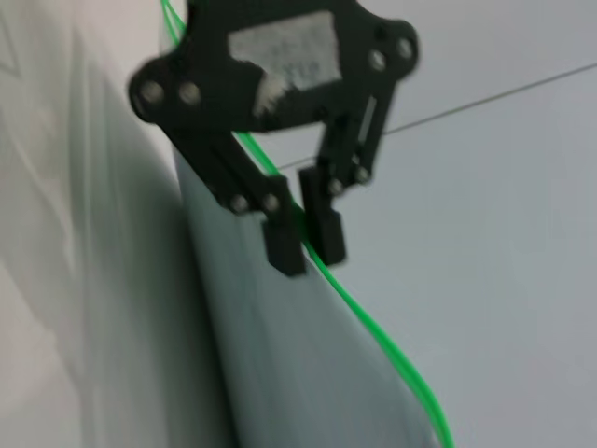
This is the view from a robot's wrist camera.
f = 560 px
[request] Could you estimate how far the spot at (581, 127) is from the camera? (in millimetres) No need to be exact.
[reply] 517 millimetres
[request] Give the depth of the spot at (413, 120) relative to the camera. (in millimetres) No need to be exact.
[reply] 558 millimetres
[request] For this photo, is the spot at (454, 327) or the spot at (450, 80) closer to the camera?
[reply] The spot at (454, 327)
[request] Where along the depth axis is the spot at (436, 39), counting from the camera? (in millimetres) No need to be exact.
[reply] 578 millimetres
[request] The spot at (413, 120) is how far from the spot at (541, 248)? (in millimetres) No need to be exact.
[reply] 170 millimetres
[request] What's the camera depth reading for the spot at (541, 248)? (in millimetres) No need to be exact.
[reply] 492 millimetres
